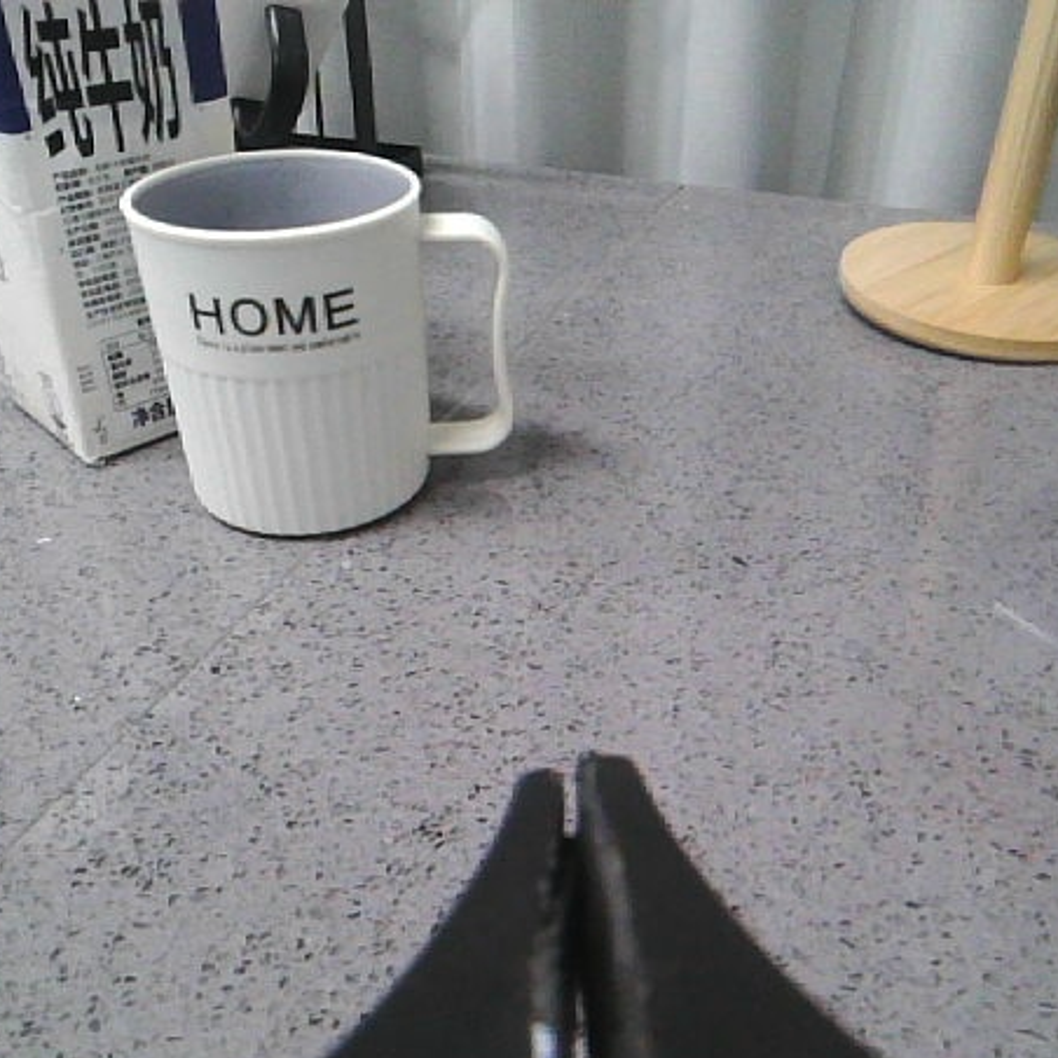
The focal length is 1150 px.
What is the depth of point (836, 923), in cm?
24.0
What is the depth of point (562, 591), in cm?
33.4
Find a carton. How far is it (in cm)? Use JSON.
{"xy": [47, 223], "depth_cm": 33.9}
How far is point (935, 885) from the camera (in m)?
0.249
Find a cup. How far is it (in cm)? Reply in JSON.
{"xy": [312, 333], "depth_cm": 31.4}
